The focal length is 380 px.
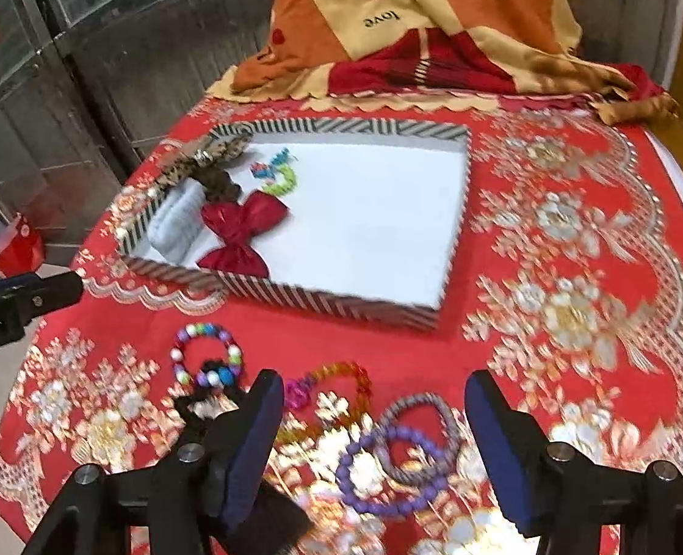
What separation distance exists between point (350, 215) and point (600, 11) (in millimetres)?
701

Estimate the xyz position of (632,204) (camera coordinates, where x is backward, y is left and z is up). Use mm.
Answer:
(-304, -303, 79)

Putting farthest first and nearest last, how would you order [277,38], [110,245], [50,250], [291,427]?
[50,250] > [277,38] > [110,245] > [291,427]

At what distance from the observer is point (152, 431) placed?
0.263m

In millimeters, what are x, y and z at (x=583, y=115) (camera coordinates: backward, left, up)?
(-408, -331, 228)

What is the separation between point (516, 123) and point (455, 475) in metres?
0.412

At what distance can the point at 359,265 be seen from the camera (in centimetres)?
31.9

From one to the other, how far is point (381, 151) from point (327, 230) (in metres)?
0.129

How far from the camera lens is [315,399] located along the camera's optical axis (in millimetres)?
259

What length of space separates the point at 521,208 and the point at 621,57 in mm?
613

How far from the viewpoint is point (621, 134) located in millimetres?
375

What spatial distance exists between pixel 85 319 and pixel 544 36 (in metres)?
0.739

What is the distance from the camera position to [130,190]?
0.467m

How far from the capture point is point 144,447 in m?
0.256

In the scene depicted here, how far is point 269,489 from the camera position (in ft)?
0.703

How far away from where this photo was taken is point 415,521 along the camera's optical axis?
195mm

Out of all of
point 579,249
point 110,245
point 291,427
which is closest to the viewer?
point 291,427

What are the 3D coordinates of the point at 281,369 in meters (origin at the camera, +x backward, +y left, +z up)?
(-0.277, 0.046, -0.069)

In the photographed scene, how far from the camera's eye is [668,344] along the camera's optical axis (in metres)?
0.215

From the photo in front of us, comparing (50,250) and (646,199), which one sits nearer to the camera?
(646,199)

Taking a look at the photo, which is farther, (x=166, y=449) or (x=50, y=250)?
(x=50, y=250)

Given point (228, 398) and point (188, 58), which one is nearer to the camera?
point (228, 398)

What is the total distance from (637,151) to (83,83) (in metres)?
1.475
